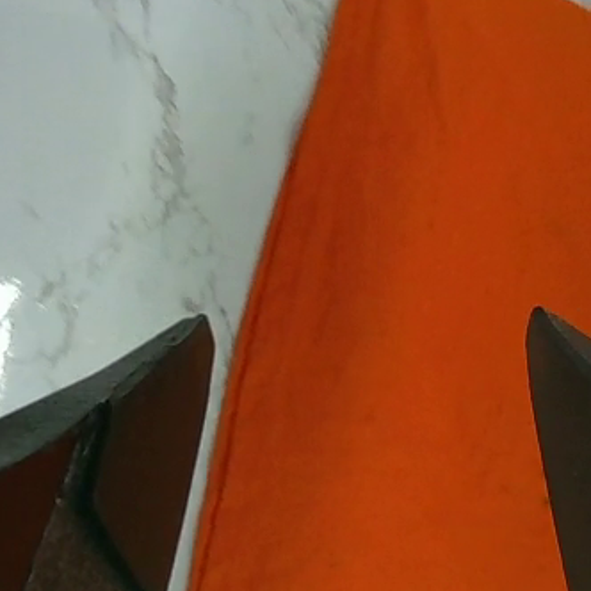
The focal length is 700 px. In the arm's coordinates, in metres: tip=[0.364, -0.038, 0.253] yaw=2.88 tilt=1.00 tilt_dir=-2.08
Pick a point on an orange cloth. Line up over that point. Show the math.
Orange cloth: at (502, 159)
Going straight down, the gripper lands at: (212, 311)
Gap right in the picture ~ 0.178 m
Gap up in the picture ~ 0.093 m
Picture right, in the arm's axes = (cos(yaw), sin(yaw)) = (cos(2.88), sin(2.88)) = (-0.966, 0.259)
Picture up, in the arm's axes = (-sin(yaw), cos(yaw)) = (-0.259, -0.966)
Move = gap right * picture right + gap up * picture up = 0.178 * (-0.966, 0.259) + 0.093 * (-0.259, -0.966) = (-0.196, -0.044) m
New position = tip + move = (0.364, -0.038) + (-0.196, -0.044) = (0.168, -0.082) m
Length of the move = sqrt((-0.196)**2 + (-0.044)**2) = 0.201 m
Lined up already (within 0.02 m)? 0.201 >= 0.02, so no
